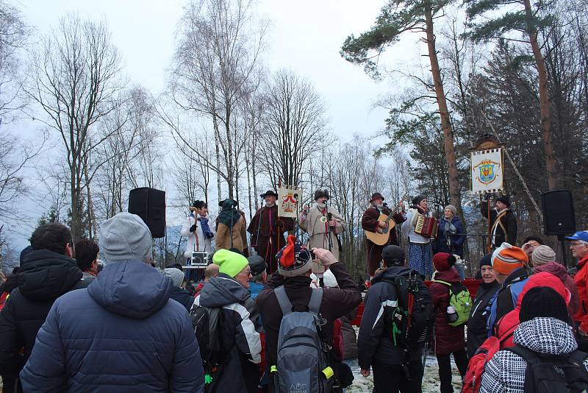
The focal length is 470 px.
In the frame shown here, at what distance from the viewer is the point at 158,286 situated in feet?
6.88

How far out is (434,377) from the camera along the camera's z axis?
675 centimetres

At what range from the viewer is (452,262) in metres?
5.75

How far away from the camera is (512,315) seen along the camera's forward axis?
10.6 feet

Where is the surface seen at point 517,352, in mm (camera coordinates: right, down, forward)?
(1166, 814, 2453)

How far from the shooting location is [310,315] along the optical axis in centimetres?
323

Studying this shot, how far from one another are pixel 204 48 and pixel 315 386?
75.9ft

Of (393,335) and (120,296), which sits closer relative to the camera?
(120,296)

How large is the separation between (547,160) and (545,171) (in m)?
5.68

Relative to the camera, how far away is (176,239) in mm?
47531

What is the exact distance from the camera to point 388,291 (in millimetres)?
4480

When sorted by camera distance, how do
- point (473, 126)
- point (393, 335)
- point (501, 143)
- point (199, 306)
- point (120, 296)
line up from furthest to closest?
point (473, 126) → point (501, 143) → point (393, 335) → point (199, 306) → point (120, 296)

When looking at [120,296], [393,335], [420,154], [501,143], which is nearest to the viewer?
[120,296]

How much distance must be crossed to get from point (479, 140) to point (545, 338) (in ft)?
35.2

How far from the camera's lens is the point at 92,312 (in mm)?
2045

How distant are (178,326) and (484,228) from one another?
89.7 ft

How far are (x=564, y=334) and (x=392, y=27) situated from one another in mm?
16835

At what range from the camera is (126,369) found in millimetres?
2033

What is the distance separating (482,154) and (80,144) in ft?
71.4

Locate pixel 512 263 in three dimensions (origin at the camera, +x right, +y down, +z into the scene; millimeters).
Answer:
(2134, 656, 4594)

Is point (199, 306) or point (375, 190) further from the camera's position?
point (375, 190)

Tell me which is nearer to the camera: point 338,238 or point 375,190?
point 338,238

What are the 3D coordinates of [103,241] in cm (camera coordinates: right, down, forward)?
(-92, 21, 227)
